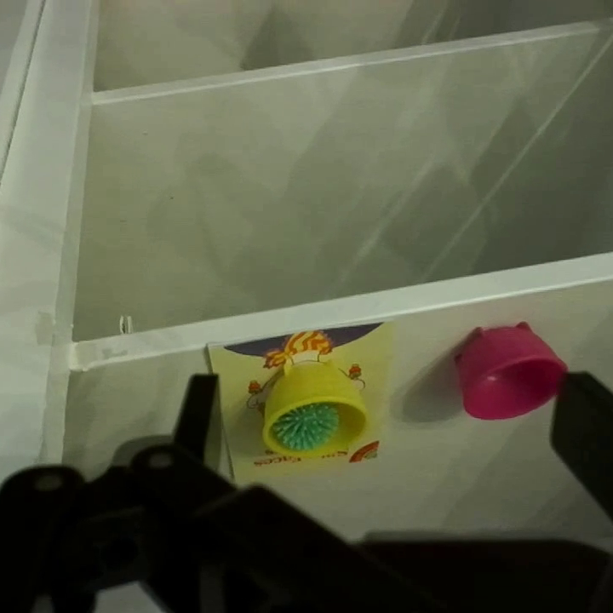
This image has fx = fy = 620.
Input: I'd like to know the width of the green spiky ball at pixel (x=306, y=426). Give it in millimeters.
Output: 37 millimeters.
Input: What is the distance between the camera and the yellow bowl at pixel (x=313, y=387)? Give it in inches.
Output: 13.0 inches.
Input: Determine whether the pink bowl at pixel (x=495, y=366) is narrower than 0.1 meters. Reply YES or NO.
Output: YES.
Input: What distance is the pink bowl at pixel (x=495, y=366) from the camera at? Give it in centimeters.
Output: 33.4 centimeters.
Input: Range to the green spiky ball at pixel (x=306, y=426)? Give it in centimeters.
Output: 34.0 centimeters.
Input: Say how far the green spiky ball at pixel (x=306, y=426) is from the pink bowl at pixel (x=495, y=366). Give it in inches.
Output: 4.2 inches.
